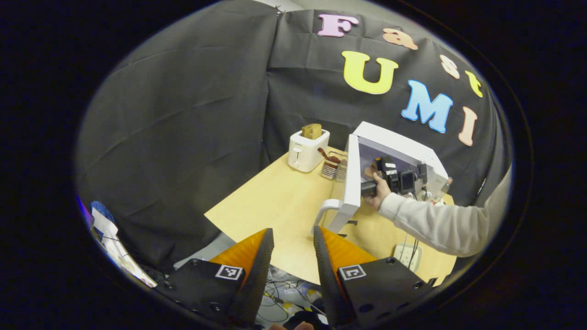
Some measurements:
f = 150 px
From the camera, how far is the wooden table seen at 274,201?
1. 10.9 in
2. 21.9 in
2.
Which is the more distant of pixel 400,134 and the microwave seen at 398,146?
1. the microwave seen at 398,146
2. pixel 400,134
2.
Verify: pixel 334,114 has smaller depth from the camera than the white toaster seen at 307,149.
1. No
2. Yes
1.
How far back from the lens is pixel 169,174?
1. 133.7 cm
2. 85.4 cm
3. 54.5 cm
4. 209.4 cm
3.
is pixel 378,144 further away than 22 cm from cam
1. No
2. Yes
2.
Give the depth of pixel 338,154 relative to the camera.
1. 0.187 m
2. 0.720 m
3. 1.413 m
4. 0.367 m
2.
